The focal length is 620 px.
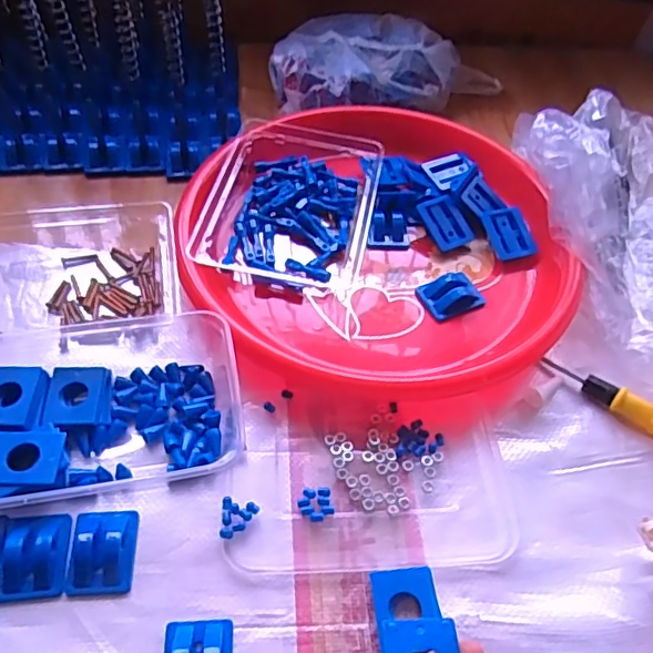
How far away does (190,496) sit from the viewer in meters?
0.368

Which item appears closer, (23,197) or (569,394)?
(569,394)

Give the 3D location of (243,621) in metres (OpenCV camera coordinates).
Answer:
(-0.044, 0.155, 0.326)

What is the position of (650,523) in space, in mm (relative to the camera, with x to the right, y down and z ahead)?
(179, 109, 344)

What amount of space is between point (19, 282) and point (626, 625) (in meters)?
0.455

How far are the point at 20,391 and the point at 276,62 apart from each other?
37.3 cm

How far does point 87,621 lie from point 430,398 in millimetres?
235

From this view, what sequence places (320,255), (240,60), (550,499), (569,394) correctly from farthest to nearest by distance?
(240,60) → (320,255) → (569,394) → (550,499)

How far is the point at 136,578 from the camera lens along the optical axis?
33.8cm

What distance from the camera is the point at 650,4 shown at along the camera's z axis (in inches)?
27.68

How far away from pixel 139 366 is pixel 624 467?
32.1cm

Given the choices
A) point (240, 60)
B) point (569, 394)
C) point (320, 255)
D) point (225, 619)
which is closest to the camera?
point (225, 619)

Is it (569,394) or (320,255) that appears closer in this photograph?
(569,394)

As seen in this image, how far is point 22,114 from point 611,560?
583 millimetres

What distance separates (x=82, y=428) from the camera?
1.245 ft

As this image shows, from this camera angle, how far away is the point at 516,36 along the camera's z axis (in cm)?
72.5

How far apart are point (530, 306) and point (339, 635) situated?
261 mm

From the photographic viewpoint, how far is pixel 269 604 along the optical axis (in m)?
0.332

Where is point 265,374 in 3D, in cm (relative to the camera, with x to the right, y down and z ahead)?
(-4.1, 3.2, 41.7)

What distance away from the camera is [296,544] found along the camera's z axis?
35.2 cm

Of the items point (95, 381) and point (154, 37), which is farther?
point (154, 37)

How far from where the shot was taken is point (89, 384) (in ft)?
1.292

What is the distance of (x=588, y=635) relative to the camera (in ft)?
1.080
